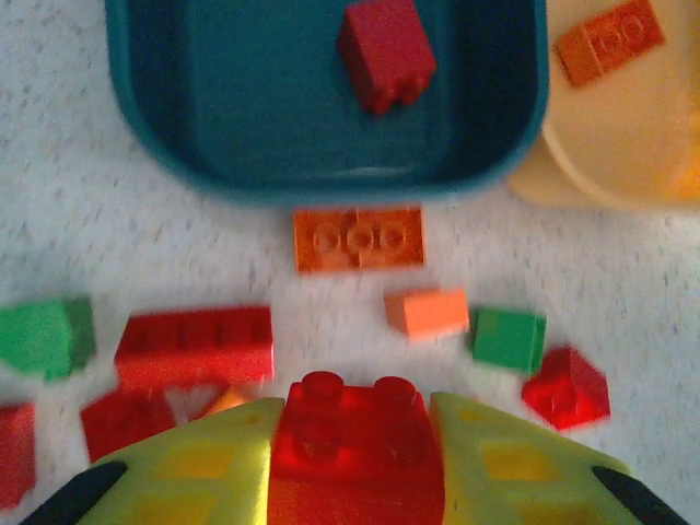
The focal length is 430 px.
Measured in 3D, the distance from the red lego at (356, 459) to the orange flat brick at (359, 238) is 14.6cm.
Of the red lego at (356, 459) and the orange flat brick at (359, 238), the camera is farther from the orange flat brick.
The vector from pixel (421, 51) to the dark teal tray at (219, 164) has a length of 10.9cm.
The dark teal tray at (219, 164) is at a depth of 20.9cm.
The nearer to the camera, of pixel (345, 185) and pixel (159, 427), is pixel (159, 427).
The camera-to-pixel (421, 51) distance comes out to 19.4cm.
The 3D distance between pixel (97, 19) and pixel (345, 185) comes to 14.2cm.
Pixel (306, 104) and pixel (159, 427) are 16.7cm apart.
